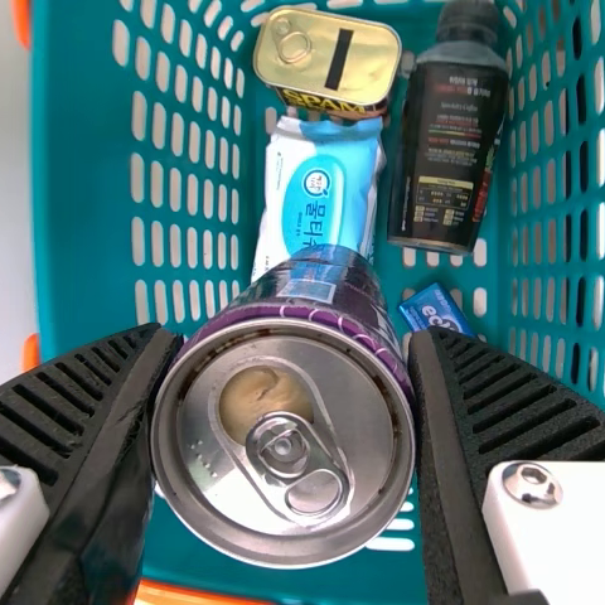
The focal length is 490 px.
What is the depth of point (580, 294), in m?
0.247
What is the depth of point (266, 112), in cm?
39.2
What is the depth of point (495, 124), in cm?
31.1
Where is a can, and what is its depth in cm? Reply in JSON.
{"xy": [330, 63], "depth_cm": 33.6}
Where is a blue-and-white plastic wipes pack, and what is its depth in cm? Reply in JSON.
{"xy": [324, 164], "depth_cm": 33.6}
